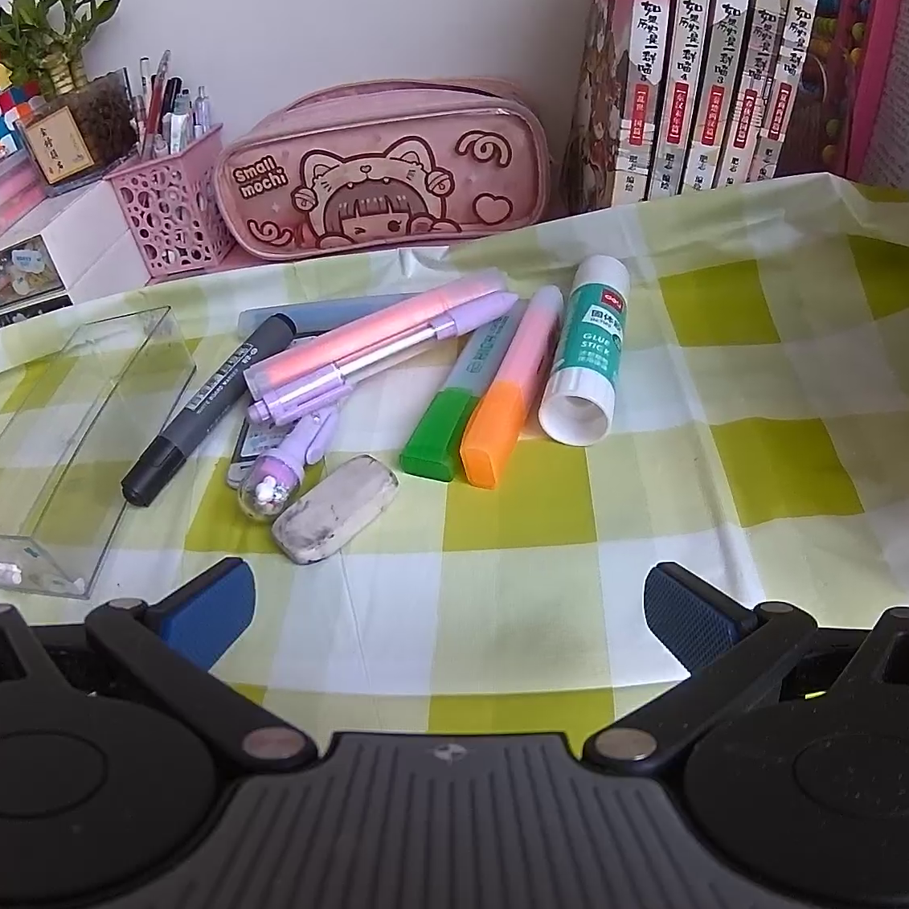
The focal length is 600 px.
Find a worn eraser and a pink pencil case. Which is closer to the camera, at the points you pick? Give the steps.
Worn eraser: pixel (325, 520), depth ≈ 22.1 cm
Pink pencil case: pixel (384, 161), depth ≈ 35.0 cm
Compare the depths: 22.1 < 35.0
Closer: worn eraser
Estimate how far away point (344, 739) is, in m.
0.057
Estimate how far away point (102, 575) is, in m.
0.228
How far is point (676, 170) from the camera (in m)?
0.264
